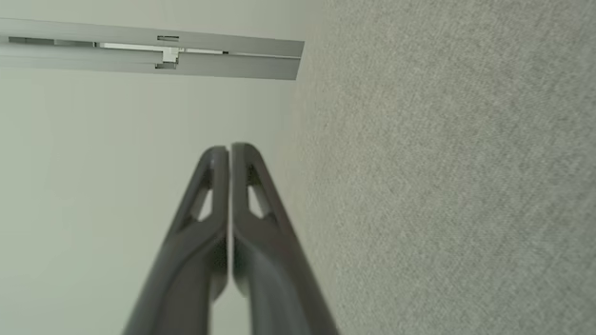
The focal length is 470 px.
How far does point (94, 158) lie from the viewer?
32.86 inches

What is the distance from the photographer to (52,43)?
2.287ft

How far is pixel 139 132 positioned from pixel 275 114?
0.826ft

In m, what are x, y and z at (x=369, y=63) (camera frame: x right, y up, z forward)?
(0.043, 0.063, 0.290)

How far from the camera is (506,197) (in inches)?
7.57

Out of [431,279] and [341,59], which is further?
[341,59]

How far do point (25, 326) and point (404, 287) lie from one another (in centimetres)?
110.8

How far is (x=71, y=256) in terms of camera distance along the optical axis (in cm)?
96.3

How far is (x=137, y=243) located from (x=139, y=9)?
511 millimetres

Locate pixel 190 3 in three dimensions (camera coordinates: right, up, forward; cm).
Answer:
(-16.6, 25.8, 70.8)

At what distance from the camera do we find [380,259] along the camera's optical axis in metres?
0.277

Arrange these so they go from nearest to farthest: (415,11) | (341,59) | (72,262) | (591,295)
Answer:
(591,295) < (415,11) < (341,59) < (72,262)

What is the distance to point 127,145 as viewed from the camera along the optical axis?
833 mm

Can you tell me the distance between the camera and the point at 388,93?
0.269m

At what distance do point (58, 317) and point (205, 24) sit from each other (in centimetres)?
78.9

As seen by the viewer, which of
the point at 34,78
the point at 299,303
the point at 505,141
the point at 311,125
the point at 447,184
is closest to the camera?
the point at 299,303

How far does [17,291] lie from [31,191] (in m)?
0.292

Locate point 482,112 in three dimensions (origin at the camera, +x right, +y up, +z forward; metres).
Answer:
(0.072, 0.022, 0.202)

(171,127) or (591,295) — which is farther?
(171,127)

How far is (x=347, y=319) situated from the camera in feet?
1.032

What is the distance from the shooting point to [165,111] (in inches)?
32.02

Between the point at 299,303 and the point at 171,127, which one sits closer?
the point at 299,303

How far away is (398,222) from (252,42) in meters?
0.579
